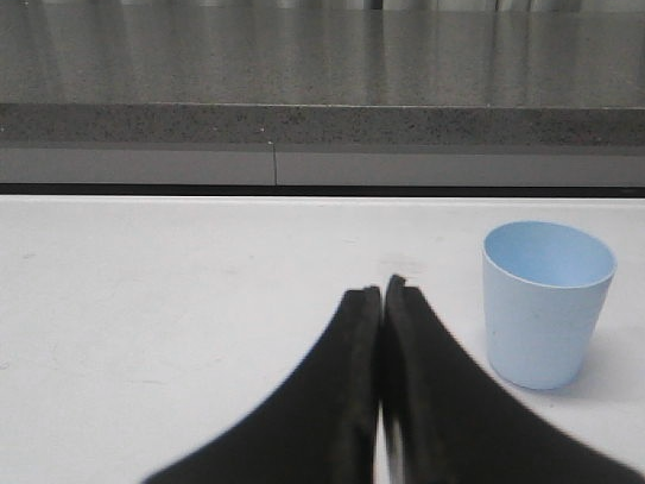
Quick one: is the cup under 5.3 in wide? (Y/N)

Y

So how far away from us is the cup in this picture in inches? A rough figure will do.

12

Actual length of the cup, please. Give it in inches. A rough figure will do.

4

